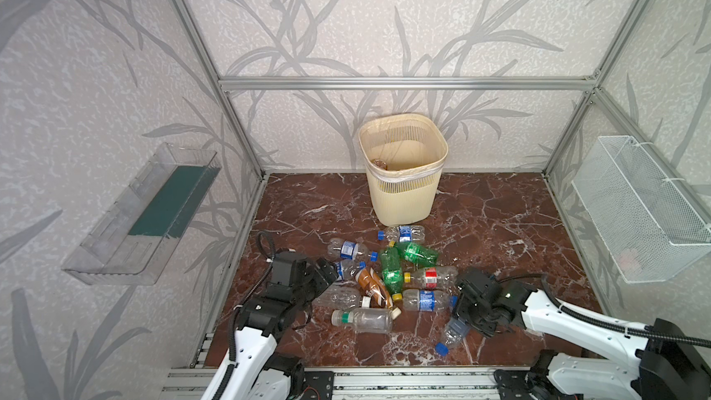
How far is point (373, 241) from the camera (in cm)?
103.8
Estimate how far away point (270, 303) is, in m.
0.551
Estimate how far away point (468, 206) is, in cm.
113.1
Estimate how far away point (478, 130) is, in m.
1.150
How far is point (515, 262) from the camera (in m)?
0.984
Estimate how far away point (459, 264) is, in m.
0.983
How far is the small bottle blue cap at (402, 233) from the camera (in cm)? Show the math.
Opposite edges: (377, 233), (426, 233)
Real size: about 16.5 cm
Apparent size = 426 - 377 = 49 px
Focal length: about 300 px
Depth = focal length * real size / apparent size = 300 * 16.5 / 49 = 101.0 cm
